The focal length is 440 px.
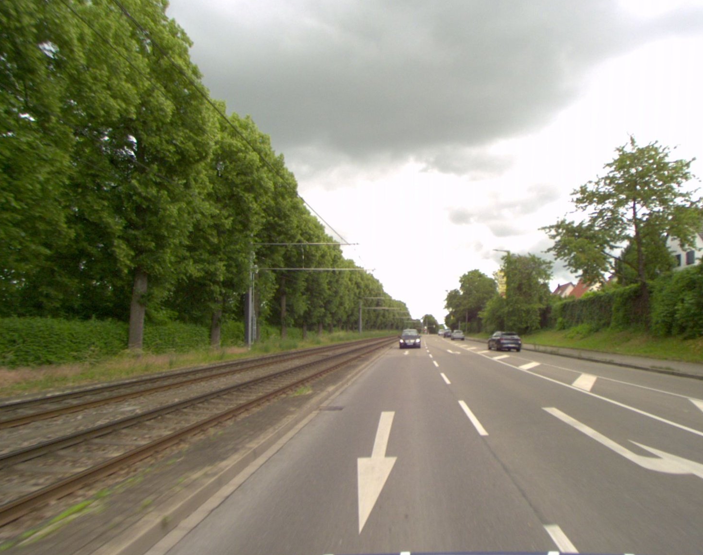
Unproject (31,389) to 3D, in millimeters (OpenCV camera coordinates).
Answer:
(-8364, 3071, 12513)

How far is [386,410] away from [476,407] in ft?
6.13

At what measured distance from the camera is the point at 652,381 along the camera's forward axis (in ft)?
41.0

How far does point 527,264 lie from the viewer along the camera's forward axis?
1844 inches

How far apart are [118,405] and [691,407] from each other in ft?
42.4

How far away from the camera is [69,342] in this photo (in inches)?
664

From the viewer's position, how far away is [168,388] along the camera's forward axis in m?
13.1

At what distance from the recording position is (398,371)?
1674cm

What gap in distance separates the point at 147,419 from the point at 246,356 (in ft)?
58.2

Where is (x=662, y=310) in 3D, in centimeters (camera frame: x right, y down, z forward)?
(1659, 168, 2142)

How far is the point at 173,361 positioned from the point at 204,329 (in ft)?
23.7

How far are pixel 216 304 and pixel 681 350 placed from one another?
2491 cm

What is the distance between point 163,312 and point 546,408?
20138mm

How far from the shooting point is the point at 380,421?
25.5 ft

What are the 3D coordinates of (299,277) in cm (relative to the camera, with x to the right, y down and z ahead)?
(-466, 17, 4320)

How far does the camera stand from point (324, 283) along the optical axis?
166ft

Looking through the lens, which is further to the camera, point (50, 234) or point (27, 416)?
point (50, 234)

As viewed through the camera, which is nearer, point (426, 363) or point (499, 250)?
point (426, 363)

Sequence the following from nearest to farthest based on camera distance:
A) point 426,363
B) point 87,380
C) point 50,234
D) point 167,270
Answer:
point 87,380 < point 50,234 < point 426,363 < point 167,270

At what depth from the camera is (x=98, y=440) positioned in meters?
7.49

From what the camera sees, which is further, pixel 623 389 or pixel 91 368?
pixel 91 368

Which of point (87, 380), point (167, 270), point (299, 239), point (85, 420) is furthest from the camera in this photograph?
point (299, 239)

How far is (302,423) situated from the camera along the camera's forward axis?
773 centimetres
